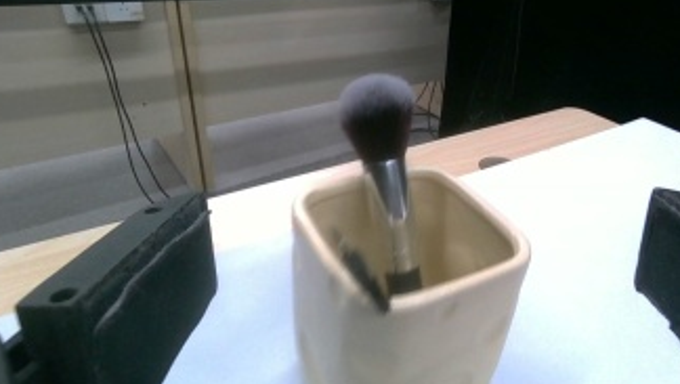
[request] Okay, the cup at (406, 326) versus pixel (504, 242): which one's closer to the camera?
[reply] the cup at (406, 326)
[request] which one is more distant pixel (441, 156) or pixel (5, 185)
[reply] pixel (5, 185)
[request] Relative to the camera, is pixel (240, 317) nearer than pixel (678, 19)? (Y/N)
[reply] Y
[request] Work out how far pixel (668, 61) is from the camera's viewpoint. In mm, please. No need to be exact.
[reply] 971 millimeters
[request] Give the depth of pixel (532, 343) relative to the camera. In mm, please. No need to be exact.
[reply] 268 millimeters
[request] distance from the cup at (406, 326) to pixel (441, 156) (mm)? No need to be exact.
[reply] 372 millimeters
